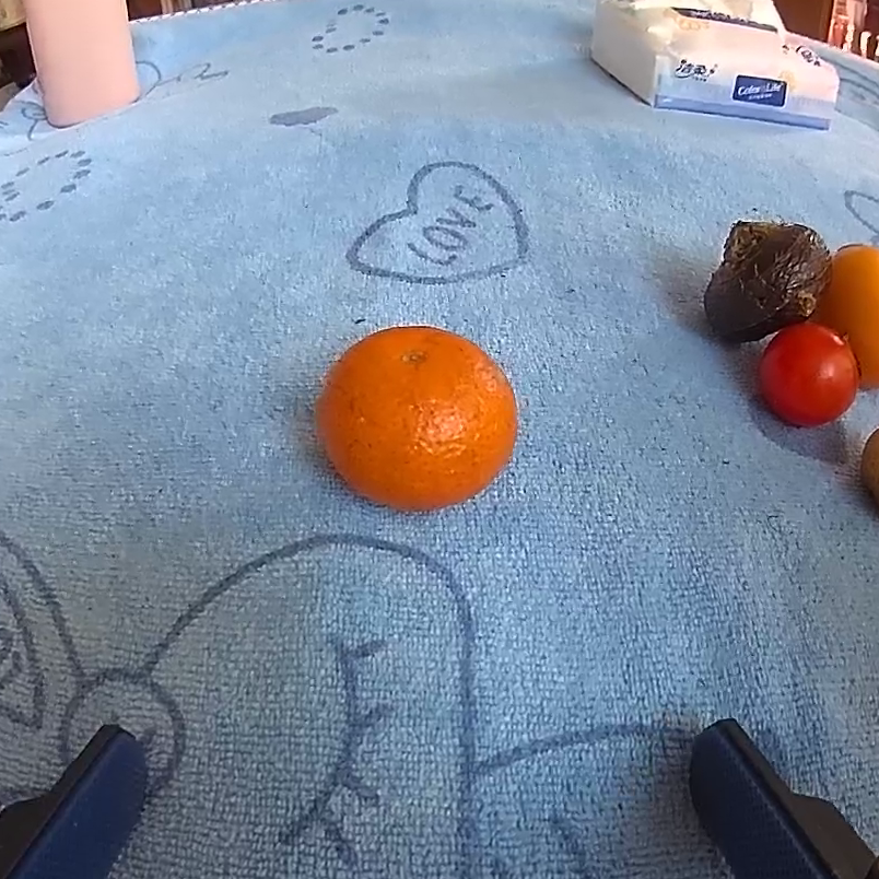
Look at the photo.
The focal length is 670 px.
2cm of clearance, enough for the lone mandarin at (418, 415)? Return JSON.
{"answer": false}
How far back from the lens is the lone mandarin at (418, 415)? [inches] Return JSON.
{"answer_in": 5}
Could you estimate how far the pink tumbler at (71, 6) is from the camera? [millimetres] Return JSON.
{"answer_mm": 257}
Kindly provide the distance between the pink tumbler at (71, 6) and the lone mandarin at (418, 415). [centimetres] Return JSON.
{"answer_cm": 37}
